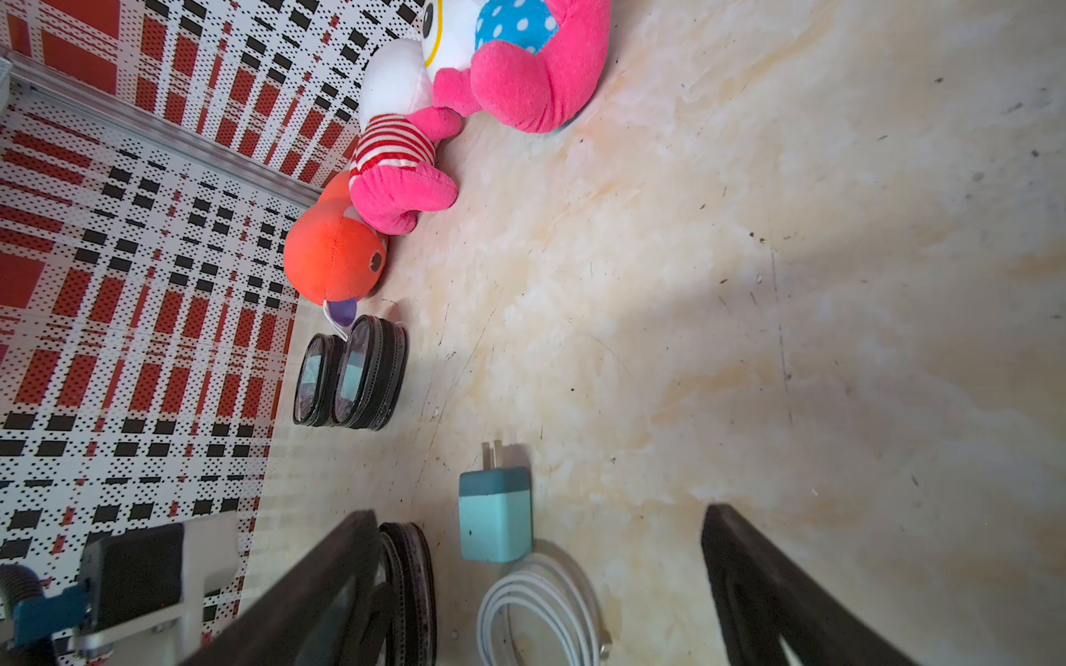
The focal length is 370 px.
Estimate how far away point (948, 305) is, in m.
0.126
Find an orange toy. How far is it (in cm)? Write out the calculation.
Position in the image: (335, 251)
Endpoints: (285, 272), (368, 225)
Apparent span = sqrt((368 - 285)^2 + (272 - 225)^2) = 95 px
Physical span ≈ 9.7 cm
Depth = focal length * physical span / apparent span = 370 * 9.7 / 95 = 37.8 cm
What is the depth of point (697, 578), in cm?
15.8
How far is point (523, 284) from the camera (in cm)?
27.6
